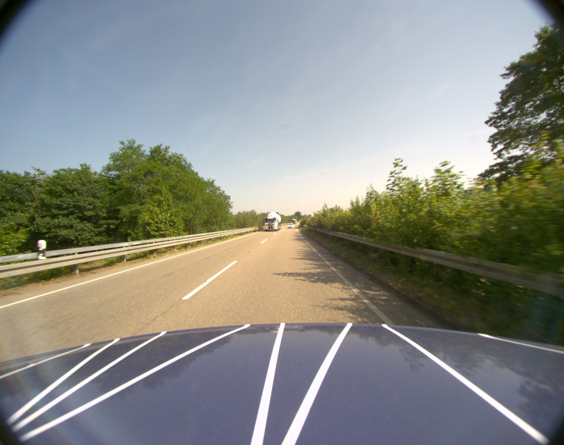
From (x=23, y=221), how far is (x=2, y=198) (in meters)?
6.74

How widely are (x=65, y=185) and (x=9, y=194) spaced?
650 centimetres

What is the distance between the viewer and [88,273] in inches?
298

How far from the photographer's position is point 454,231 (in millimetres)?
3746

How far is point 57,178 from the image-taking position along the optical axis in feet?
76.5

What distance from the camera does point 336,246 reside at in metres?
11.8

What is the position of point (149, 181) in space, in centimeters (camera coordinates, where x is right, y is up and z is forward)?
(-1568, 501, 2320)

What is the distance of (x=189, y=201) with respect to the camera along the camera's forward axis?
2814 centimetres

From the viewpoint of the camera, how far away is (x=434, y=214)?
416 cm

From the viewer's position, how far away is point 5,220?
2017cm

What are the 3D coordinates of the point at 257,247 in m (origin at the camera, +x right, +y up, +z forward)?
(-1.77, -1.61, 13.88)

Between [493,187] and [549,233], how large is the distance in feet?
5.49

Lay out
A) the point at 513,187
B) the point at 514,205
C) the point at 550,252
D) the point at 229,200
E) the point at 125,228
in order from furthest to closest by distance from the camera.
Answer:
1. the point at 229,200
2. the point at 125,228
3. the point at 513,187
4. the point at 514,205
5. the point at 550,252

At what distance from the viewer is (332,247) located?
1163 centimetres

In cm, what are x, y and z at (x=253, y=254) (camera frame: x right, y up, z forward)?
(-161, -164, 1084)

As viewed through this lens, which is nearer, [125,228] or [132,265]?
[132,265]

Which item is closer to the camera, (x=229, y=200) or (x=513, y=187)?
(x=513, y=187)

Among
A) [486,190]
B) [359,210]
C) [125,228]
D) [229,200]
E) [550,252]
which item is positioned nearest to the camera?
[550,252]

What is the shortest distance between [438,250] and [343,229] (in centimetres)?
566

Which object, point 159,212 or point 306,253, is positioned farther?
point 159,212

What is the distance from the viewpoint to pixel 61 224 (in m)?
21.4

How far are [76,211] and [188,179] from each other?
13552mm

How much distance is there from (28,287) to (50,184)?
31333mm
